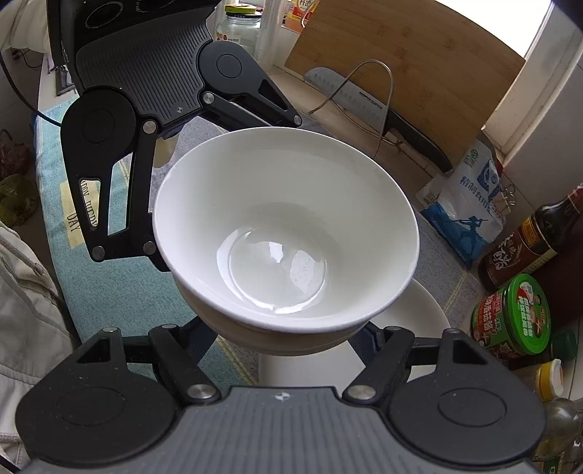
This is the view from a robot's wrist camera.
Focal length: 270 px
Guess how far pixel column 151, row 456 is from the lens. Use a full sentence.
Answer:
Pixel column 151, row 456 sits 3.3 cm from the camera.
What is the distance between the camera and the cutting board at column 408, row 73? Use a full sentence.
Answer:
The cutting board at column 408, row 73 appears at a camera distance of 31.9 cm.
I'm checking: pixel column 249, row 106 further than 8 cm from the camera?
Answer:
yes
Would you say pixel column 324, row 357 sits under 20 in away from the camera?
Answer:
yes
